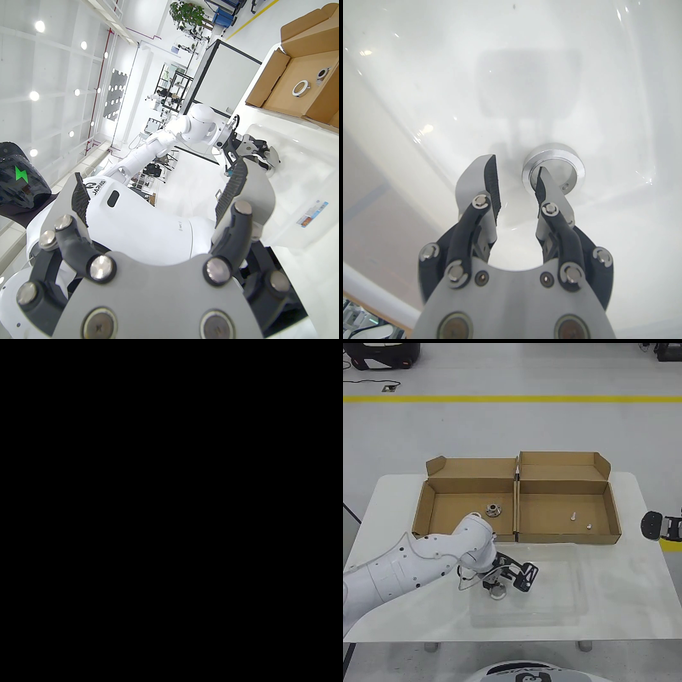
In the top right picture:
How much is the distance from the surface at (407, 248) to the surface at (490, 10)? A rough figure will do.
They're about 8 inches apart.
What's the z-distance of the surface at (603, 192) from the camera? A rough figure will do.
Estimated at 5 inches.
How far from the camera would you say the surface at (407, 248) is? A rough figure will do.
It's about 6 inches away.
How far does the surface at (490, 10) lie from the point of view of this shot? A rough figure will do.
Its depth is about 3 inches.
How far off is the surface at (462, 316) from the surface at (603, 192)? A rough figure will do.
Best guess: 5 inches.
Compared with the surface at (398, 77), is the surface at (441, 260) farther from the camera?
Nope
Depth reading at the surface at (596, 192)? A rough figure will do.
Looks like 5 inches.
